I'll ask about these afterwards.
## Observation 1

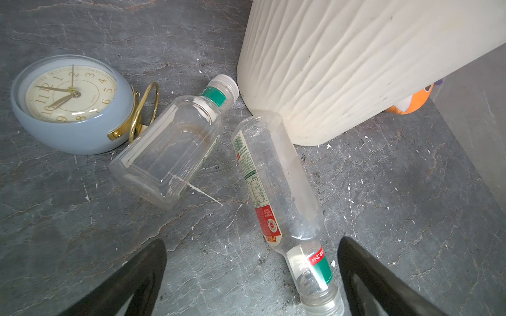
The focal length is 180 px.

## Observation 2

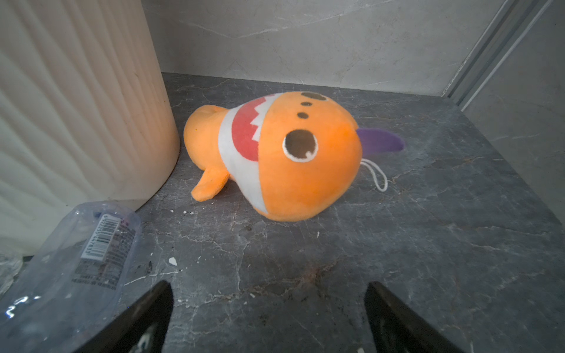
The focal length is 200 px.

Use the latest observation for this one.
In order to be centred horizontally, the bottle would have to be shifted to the right.
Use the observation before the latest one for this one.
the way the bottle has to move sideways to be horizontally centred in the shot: right.
